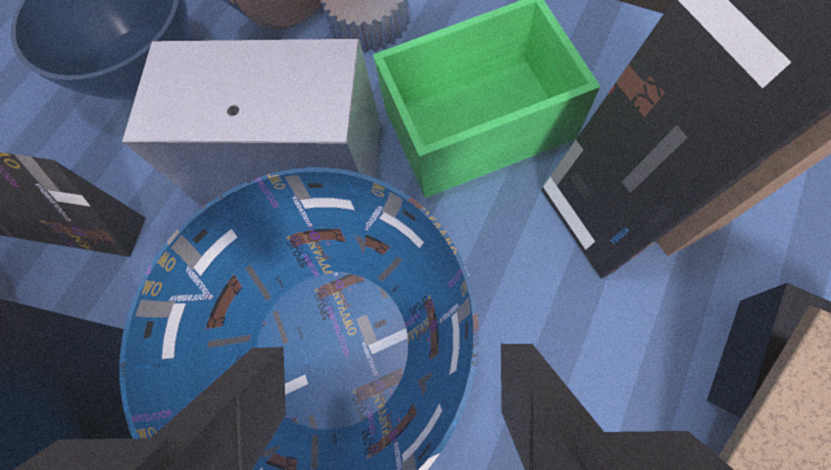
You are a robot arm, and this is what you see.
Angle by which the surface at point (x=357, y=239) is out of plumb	32 deg
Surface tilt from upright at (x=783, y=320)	90 deg
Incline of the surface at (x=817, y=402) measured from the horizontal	26 deg
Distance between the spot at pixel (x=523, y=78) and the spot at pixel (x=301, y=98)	137mm
